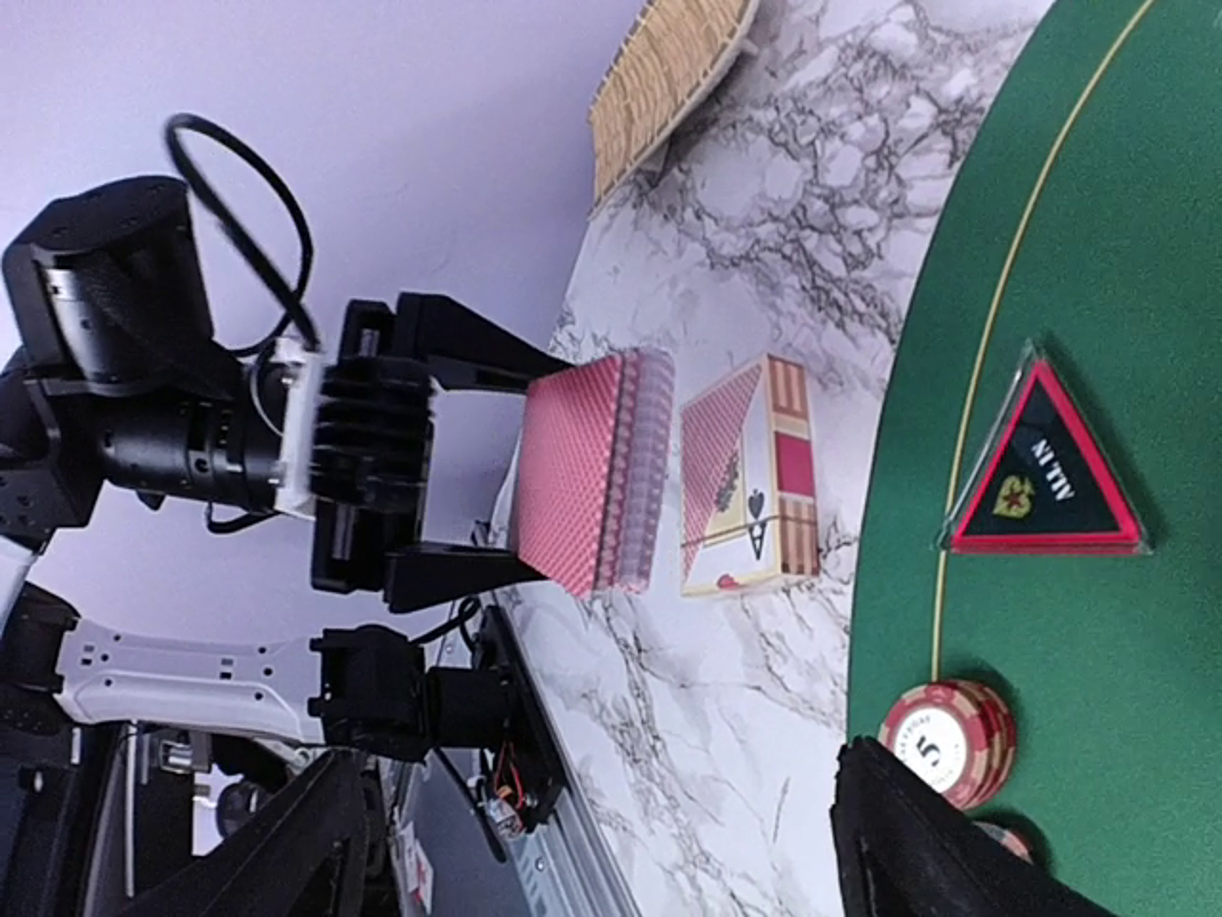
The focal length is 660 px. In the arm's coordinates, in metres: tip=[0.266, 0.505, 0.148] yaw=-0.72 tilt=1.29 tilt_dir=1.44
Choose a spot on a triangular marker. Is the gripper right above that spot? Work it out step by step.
Triangular marker: at (1041, 495)
Spot straight below the gripper: (997, 736)
Offset right in the picture ≈ 0.026 m
Offset up in the picture ≈ 0.061 m
Picture right, in the arm's axes = (cos(yaw), sin(yaw)) = (cos(-0.72), sin(-0.72)) = (0.752, -0.659)
Picture up, in the arm's axes = (-sin(yaw), cos(yaw)) = (0.659, 0.752)
Move = offset right × picture right + offset up × picture up = 0.026 × (0.752, -0.659) + 0.061 × (0.659, 0.752) = (0.060, 0.029) m
New position = tip + move = (0.266, 0.505) + (0.060, 0.029) = (0.326, 0.534) m
Distance to move = √(0.060² + 0.029²) = 0.067 m
Lined up (within 0.02 m)? 0.067 ≥ 0.02, so no
